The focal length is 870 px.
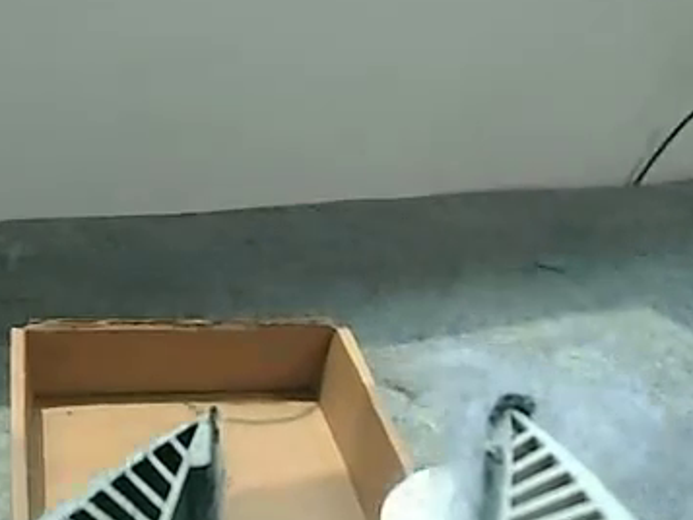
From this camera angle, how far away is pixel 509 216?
2.120 feet

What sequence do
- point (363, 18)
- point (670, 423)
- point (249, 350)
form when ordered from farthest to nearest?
point (363, 18) → point (670, 423) → point (249, 350)

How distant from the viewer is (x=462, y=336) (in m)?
0.506

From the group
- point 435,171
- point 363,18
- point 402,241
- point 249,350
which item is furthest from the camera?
point 435,171

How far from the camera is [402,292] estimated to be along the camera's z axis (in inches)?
20.90

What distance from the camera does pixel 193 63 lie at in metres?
0.492

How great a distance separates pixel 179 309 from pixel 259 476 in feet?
0.401

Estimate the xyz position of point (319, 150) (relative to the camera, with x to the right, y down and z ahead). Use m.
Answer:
(-0.018, -0.071, 0.572)

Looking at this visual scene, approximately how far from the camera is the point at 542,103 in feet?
2.124

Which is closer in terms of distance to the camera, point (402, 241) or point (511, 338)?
point (511, 338)

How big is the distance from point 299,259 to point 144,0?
0.173 metres

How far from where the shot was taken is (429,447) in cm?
42.3

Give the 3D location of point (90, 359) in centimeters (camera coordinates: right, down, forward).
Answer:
(-11.5, 4.5, 38.4)

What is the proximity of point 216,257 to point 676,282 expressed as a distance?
31.6cm

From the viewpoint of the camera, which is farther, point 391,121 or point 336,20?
point 391,121

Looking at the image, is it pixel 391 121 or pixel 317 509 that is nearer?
pixel 317 509

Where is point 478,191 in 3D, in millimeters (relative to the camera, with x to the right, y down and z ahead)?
(96, -50, 668)

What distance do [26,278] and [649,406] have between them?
13.49 inches

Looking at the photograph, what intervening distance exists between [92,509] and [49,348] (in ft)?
0.936

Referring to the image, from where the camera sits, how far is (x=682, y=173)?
30.30 inches

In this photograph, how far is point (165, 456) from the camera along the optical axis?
126 millimetres

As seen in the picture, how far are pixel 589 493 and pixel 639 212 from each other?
62.7cm

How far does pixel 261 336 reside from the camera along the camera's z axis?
1.334 ft
